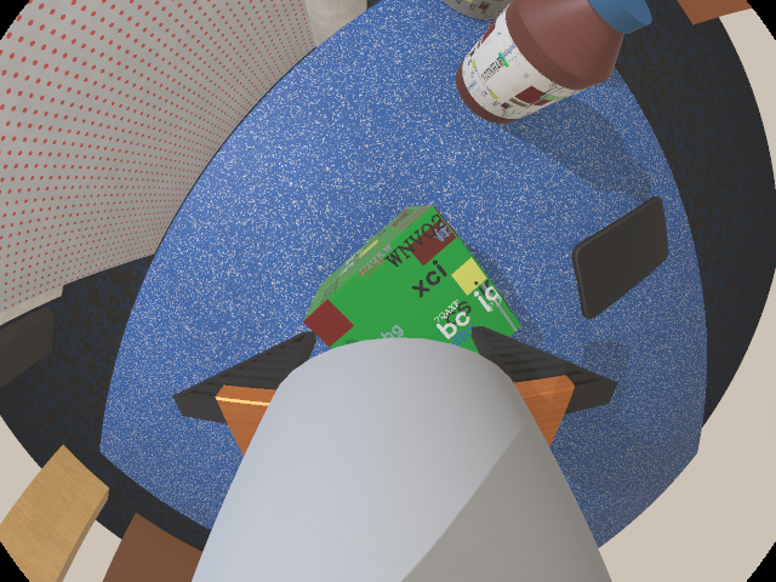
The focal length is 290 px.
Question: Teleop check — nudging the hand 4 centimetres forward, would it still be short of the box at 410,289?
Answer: Nope.

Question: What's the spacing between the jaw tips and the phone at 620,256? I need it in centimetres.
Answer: About 24.6 centimetres straight-line.

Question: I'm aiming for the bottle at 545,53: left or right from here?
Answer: Right, as far as I can tell.

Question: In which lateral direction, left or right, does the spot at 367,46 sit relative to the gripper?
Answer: Going by the photo, left.

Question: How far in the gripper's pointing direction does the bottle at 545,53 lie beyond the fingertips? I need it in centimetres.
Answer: The bottle at 545,53 is 1.2 centimetres ahead.

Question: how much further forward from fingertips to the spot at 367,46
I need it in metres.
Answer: 0.103 metres forward.

